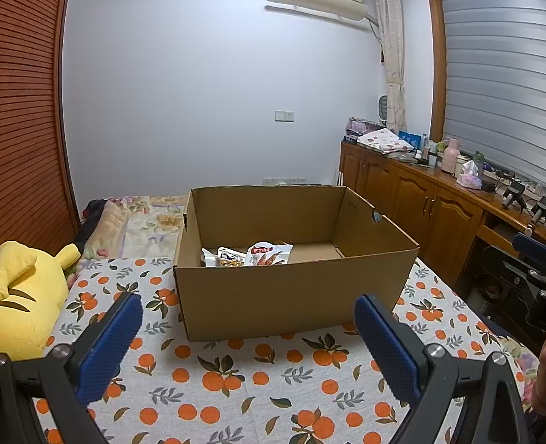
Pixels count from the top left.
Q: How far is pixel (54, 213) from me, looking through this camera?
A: It's roughly 32.8 in from the lens.
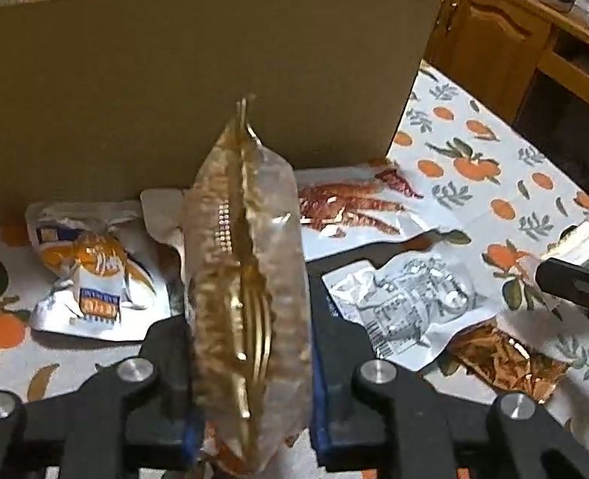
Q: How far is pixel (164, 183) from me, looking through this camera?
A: It's roughly 9.4 in from the lens.
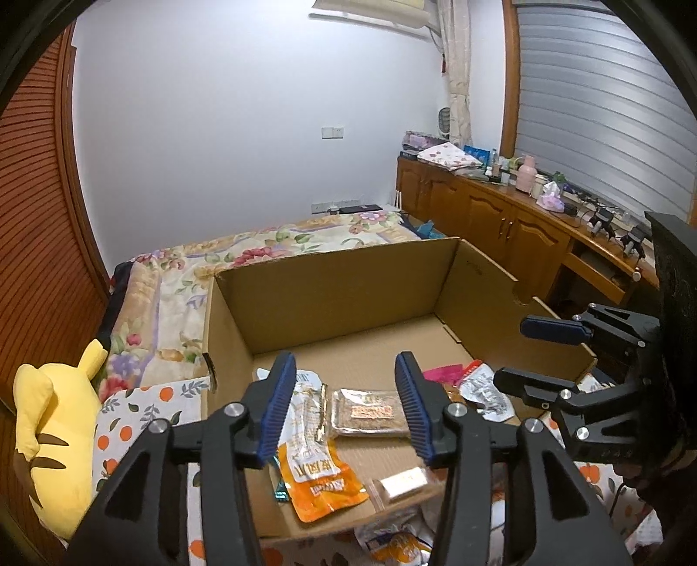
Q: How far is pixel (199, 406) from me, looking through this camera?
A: It's roughly 9.9 in from the lens.
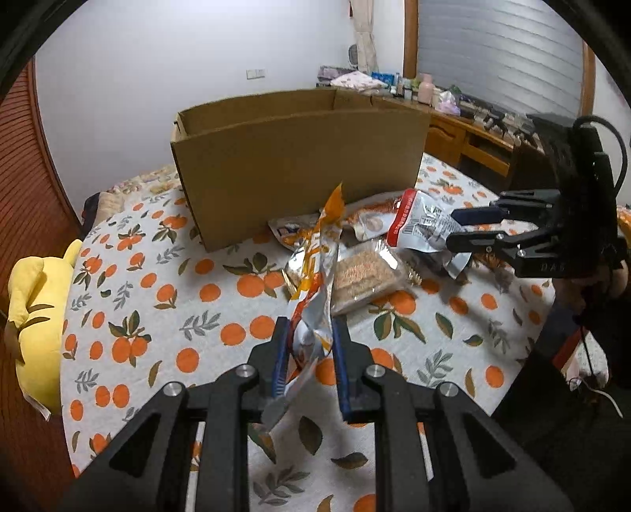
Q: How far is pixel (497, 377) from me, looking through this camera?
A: It's roughly 5.5 in from the lens.
